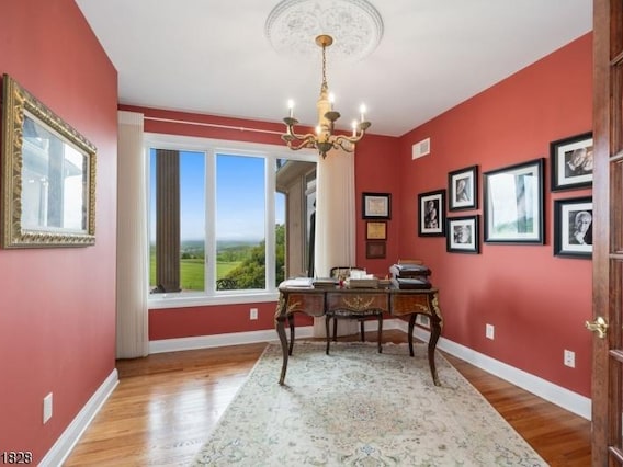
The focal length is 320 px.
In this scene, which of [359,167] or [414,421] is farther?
[359,167]

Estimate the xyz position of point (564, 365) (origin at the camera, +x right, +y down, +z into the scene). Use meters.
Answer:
(1.81, 0.94, 2.25)

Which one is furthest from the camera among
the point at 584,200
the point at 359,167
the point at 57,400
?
the point at 359,167

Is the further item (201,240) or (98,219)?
(201,240)

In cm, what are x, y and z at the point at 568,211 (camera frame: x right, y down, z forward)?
(183, -16, 224)

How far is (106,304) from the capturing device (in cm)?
258

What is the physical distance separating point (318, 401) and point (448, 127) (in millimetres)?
3013

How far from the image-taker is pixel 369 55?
2.46 metres

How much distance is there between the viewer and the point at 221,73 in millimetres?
2821

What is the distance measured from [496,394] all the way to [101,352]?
3004 millimetres

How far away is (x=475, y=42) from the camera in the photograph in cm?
228

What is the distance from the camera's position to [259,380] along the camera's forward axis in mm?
2724

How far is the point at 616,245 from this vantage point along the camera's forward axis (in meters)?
1.04

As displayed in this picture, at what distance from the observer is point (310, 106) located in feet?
11.5

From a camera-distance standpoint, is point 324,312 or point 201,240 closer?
point 324,312

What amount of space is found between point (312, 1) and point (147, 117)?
2.42 metres

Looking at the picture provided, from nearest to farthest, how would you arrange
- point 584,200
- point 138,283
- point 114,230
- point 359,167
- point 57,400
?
1. point 57,400
2. point 584,200
3. point 114,230
4. point 138,283
5. point 359,167

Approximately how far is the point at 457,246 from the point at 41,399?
11.1 ft

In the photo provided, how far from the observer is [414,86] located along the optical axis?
2.97 m

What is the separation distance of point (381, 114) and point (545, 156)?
1755 millimetres

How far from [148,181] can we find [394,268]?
8.96ft

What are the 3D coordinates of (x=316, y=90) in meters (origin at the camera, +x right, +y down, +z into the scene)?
(0.05, -1.37, 3.10)

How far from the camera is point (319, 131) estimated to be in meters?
2.19
